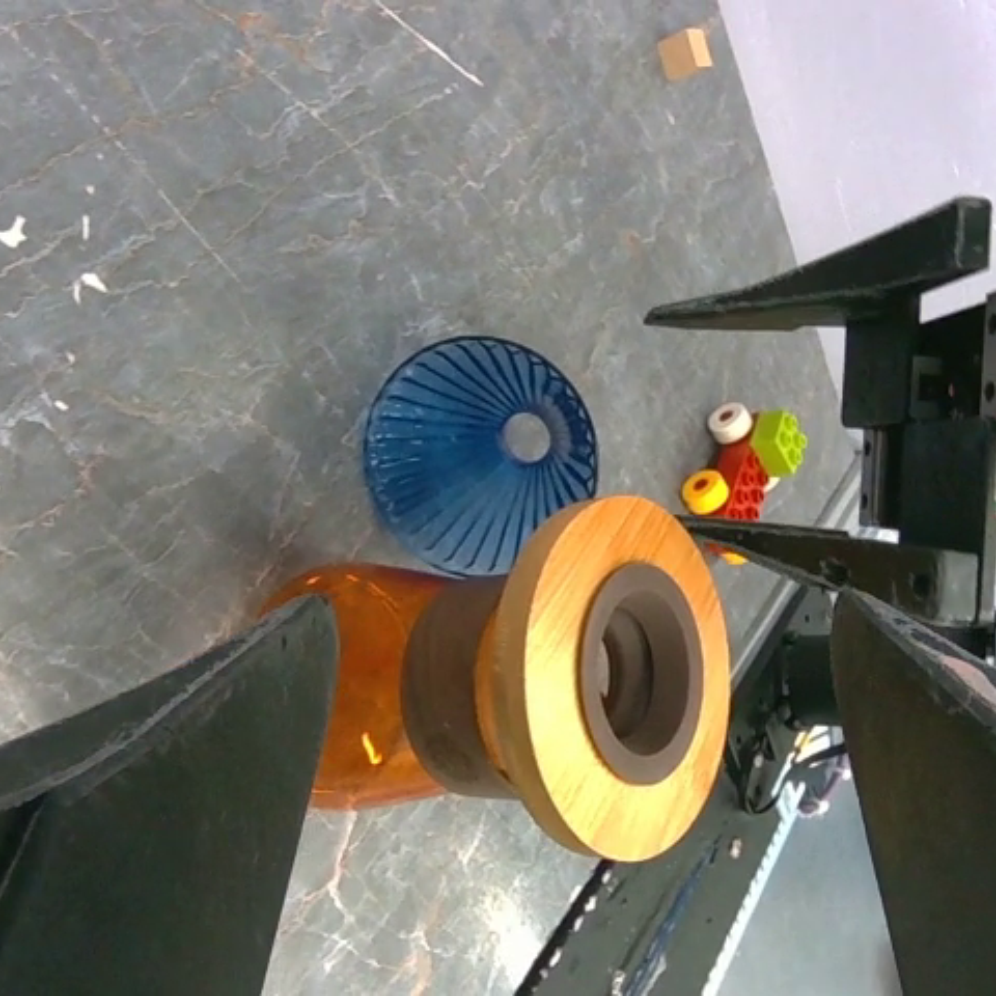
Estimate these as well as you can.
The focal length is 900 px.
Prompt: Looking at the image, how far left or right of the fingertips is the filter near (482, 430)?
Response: left 4.7 cm

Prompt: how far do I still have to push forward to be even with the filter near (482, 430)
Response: 20.9 cm

